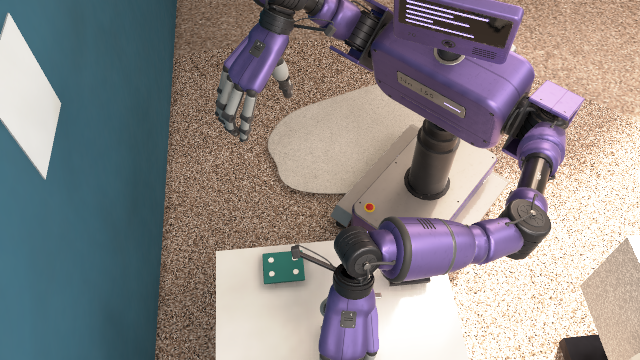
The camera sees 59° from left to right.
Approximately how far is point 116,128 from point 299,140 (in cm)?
109.5

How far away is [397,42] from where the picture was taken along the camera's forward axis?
1.802 meters

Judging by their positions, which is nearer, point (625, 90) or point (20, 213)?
point (20, 213)

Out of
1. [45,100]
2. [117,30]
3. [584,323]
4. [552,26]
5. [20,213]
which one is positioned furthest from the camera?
[552,26]

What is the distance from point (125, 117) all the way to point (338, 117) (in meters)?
1.212

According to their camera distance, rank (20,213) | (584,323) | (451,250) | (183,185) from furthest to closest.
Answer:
(183,185) > (584,323) > (20,213) > (451,250)

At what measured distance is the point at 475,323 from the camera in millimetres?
2453

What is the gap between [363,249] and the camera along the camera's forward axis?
3.747ft

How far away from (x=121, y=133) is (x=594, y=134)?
2.416 m

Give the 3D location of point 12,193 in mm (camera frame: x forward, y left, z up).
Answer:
(1274, 699, -31)

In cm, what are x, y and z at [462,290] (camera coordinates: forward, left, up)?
(253.9, -64.5, -50.0)

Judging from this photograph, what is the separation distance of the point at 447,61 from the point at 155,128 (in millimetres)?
1563

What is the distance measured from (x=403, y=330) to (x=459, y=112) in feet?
2.355

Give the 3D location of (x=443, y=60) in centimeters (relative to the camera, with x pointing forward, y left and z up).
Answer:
(174.7, -38.5, 37.2)

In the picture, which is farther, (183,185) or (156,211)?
(183,185)

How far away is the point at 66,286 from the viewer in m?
1.528

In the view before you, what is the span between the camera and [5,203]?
4.066ft

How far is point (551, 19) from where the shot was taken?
11.651ft

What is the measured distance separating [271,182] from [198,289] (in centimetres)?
65.6

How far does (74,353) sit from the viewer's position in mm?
1544

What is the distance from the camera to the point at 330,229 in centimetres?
271.4

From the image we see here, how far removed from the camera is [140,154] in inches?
95.17

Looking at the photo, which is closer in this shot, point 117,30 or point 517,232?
point 517,232
